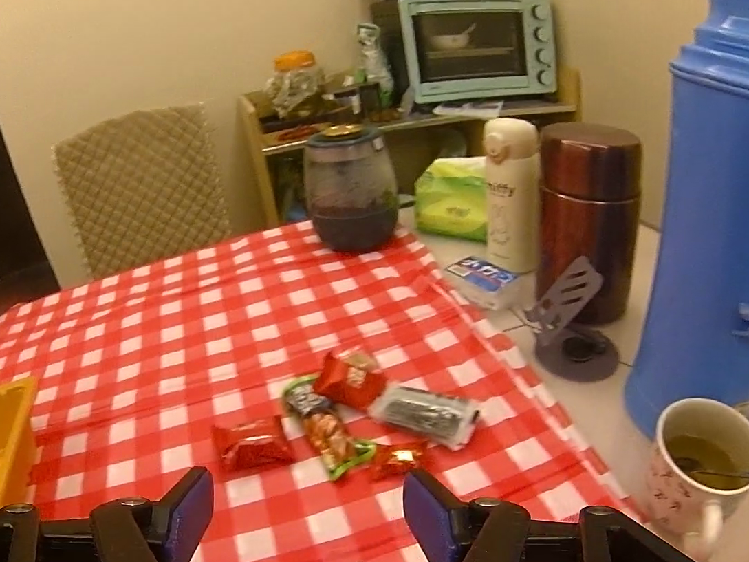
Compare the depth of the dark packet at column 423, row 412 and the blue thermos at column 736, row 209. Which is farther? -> The dark packet.
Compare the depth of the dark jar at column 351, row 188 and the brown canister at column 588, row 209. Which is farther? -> The dark jar.
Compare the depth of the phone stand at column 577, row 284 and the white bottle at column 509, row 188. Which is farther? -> The white bottle.
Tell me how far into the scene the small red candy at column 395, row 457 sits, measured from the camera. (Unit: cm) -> 38.7 centimeters.
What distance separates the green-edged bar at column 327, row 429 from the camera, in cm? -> 41.3 centimeters.
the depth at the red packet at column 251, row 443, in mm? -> 412 millimeters.
